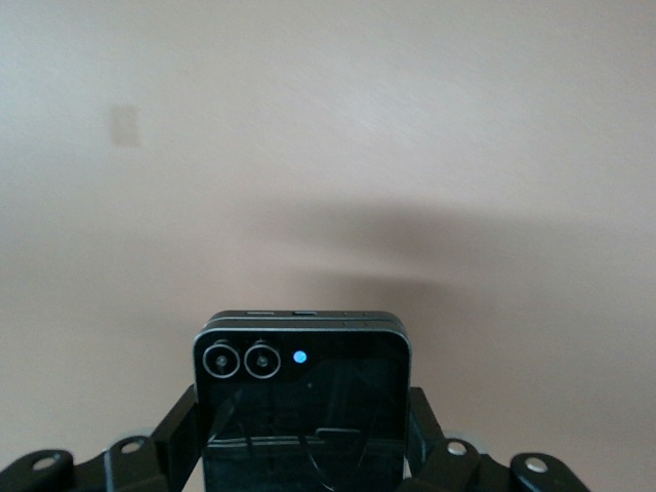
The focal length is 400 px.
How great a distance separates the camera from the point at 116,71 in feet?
0.963

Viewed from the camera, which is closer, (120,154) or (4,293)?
(120,154)

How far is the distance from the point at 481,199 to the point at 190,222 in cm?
21.5

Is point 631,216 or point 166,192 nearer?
point 631,216

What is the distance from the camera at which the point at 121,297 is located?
1.097 feet

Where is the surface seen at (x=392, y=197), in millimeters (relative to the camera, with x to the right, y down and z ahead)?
(42, -37, 277)

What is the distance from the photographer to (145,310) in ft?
1.091

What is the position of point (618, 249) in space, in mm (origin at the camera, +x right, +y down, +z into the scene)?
(188, -1, 257)

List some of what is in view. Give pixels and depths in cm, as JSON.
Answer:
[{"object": "small dark flip phone", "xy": [303, 406], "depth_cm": 13.1}]

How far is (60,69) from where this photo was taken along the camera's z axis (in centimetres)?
30.1

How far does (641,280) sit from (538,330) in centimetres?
7.1

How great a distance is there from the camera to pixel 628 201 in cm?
25.0

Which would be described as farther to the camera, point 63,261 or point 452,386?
point 63,261

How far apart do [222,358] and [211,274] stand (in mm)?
197

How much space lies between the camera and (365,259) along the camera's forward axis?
289mm

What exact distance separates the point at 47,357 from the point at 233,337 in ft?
1.104

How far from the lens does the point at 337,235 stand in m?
0.289

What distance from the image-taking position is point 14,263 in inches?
13.66
